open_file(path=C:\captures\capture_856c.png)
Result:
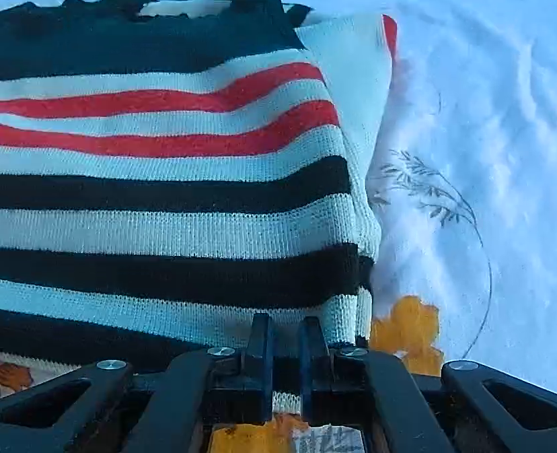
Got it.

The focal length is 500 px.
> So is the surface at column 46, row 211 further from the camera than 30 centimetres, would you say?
no
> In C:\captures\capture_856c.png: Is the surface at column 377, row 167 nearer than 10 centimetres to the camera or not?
no
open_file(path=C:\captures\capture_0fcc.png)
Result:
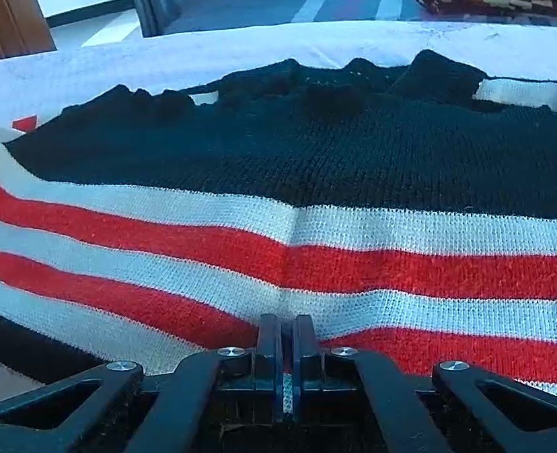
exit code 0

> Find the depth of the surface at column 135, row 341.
13.8 centimetres
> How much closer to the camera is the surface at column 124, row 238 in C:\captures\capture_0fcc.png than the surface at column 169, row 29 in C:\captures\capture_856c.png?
11.2 centimetres
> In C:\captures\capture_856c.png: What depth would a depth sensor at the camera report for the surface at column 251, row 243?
15.3 centimetres
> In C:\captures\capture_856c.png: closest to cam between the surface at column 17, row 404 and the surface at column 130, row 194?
the surface at column 17, row 404
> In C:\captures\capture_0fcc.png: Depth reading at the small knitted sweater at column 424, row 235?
15.0 centimetres
